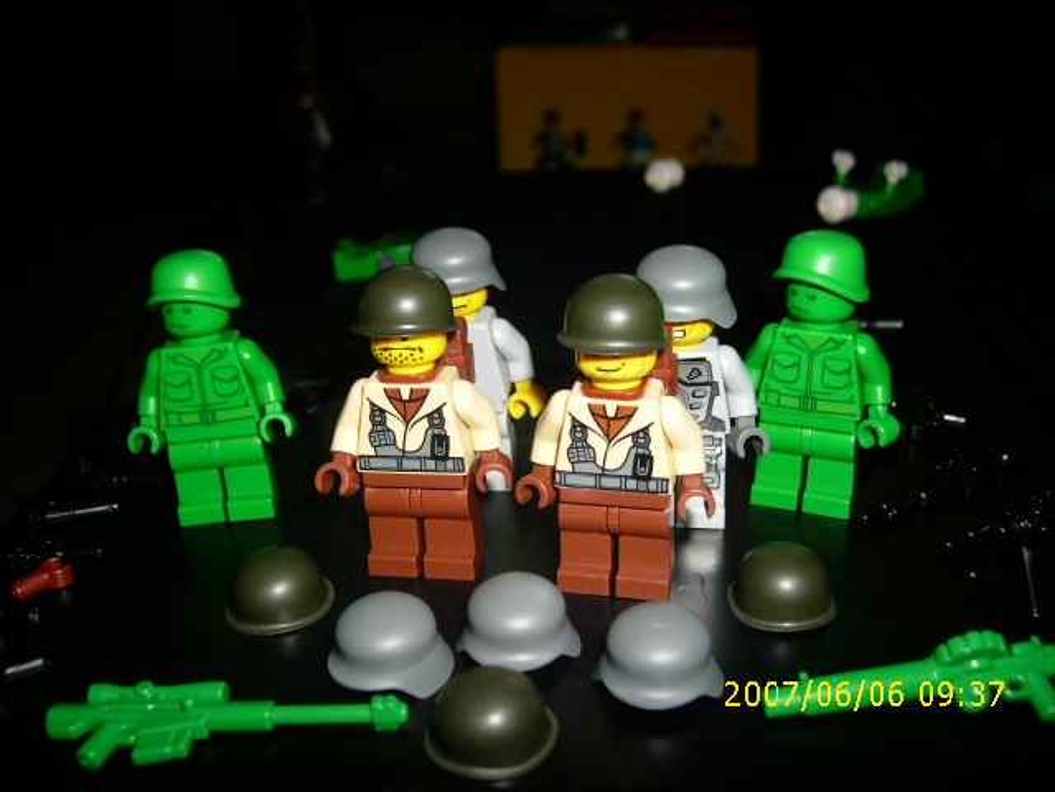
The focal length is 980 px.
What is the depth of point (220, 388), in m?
0.144
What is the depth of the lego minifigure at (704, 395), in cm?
14.6
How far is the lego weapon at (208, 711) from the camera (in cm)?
10.9
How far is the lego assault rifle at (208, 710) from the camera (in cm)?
10.9
